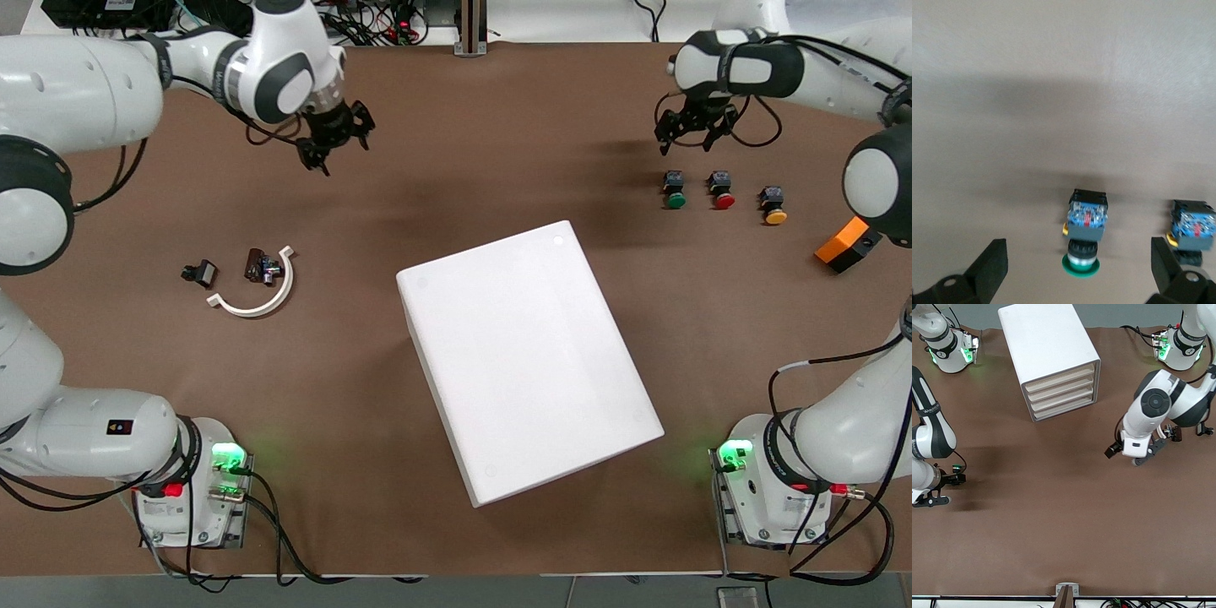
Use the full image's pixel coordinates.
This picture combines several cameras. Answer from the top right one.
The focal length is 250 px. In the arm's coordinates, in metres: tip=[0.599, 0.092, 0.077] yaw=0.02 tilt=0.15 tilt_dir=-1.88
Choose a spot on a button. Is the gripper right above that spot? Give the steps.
Button: pixel (1083, 238)
Going straight down, the gripper lands at: (1084, 208)
Gap right in the picture ≈ -0.002 m
Gap up in the picture ≈ -0.028 m
Picture right, in the arm's axes = (cos(yaw), sin(yaw)) = (cos(0.02), sin(0.02)) = (1.000, 0.020)
Picture up, in the arm's axes = (-sin(yaw), cos(yaw)) = (-0.020, 1.000)
Move = gap right × picture right + gap up × picture up = -0.002 × (1.000, 0.020) + (-0.028) × (-0.020, 1.000) = (-0.001, -0.028) m
New position = tip + move = (0.599, 0.092) + (-0.001, -0.028) = (0.598, 0.064) m
Distance to move = √((-0.001)² + (-0.028)²) = 0.028 m
Lined up (within 0.02 m)? 0.028 ≥ 0.02, so no
